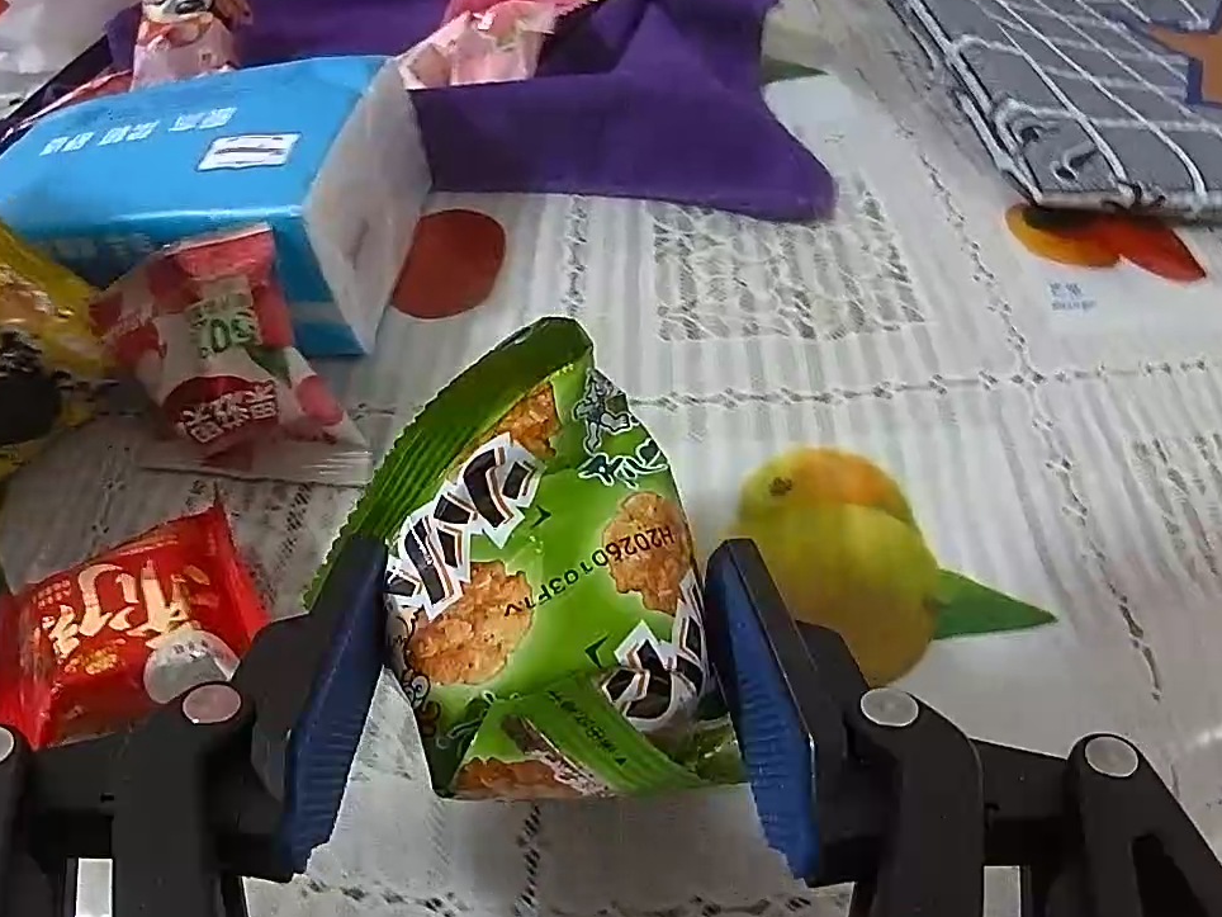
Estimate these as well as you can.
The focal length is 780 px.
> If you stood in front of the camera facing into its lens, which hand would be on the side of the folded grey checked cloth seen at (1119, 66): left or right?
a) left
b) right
a
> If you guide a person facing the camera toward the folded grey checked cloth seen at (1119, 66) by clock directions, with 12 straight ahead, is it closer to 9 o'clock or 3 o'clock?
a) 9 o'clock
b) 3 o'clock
a
